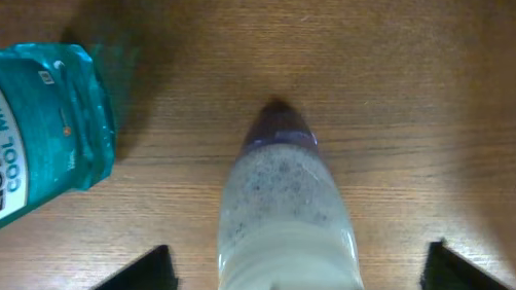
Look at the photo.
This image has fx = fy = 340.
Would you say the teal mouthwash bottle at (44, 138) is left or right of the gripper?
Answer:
Left.
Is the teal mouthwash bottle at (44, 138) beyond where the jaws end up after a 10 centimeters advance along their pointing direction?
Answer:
No.
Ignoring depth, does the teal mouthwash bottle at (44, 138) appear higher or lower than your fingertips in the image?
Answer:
Higher.
